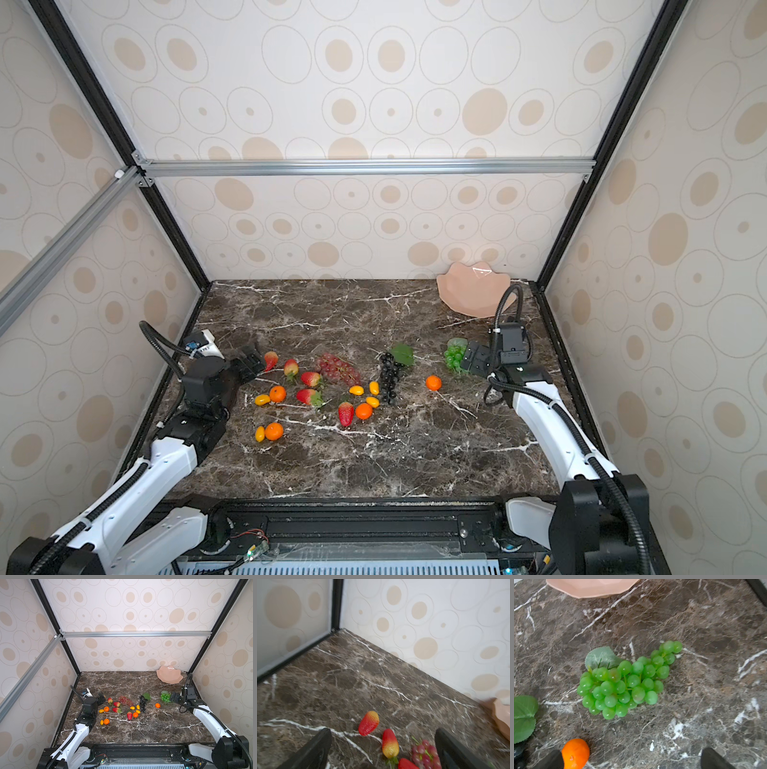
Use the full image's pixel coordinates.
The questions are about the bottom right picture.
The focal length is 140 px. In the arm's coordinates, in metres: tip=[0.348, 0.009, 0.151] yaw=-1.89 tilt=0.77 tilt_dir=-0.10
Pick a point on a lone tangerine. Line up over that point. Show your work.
Lone tangerine: pixel (575, 755)
Where the gripper would land: (650, 734)
Gap right in the picture ≈ -0.108 m
Gap up in the picture ≈ -0.025 m
Picture right, in the arm's axes = (cos(yaw), sin(yaw)) = (cos(-1.89), sin(-1.89)) = (-0.314, -0.949)
Picture up, in the arm's axes = (-sin(yaw), cos(yaw)) = (0.949, -0.314)
Move = gap right × picture right + gap up × picture up = -0.108 × (-0.314, -0.949) + (-0.025) × (0.949, -0.314) = (0.010, 0.110) m
Goal = tip + move = (0.348, 0.009) + (0.010, 0.110) = (0.358, 0.119) m
Length of the move = √(0.010² + 0.110²) = 0.110 m
Lined up to begin with (within 0.02 m)? 0.110 ≥ 0.02, so no
